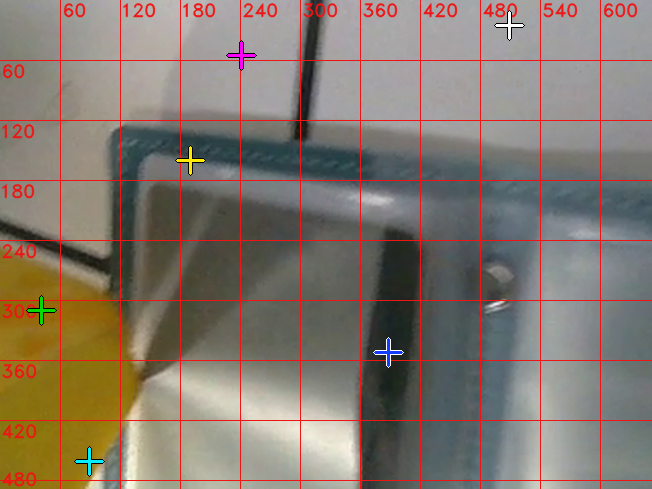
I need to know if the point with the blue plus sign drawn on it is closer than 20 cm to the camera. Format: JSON {"estimate": true}
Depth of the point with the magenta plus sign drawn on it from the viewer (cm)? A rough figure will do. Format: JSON {"estimate_cm": 13}
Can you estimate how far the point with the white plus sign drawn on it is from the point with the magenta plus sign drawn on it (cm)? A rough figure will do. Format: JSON {"estimate_cm": 5}
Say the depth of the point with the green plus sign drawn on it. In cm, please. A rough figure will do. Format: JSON {"estimate_cm": 13}
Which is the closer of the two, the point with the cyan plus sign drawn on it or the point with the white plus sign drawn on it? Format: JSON {"estimate": "point with the white plus sign drawn on it"}
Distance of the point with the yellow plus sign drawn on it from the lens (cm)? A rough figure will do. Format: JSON {"estimate_cm": 14}
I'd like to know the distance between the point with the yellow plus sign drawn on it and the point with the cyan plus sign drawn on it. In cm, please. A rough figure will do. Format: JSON {"estimate_cm": 5}
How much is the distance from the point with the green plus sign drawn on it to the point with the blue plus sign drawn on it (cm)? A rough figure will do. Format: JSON {"estimate_cm": 6}
